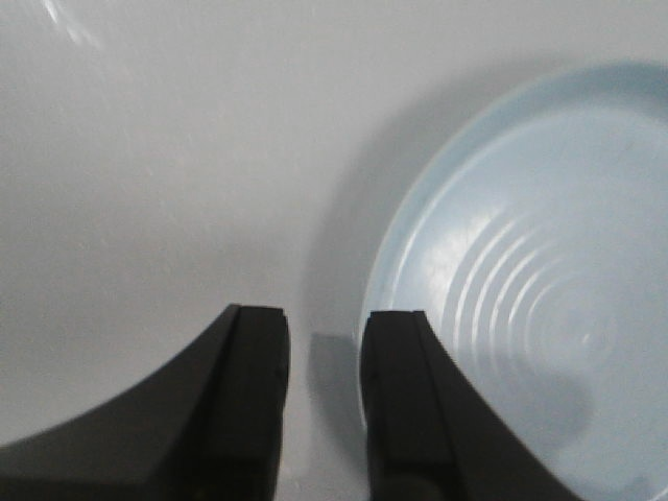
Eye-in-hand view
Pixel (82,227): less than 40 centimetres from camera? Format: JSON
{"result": true}
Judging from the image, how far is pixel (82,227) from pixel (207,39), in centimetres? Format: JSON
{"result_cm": 7.0}
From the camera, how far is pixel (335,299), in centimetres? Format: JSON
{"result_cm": 17.4}
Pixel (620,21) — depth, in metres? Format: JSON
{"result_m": 0.180}
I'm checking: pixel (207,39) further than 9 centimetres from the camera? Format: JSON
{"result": true}
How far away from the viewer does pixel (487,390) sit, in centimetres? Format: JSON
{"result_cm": 18.3}
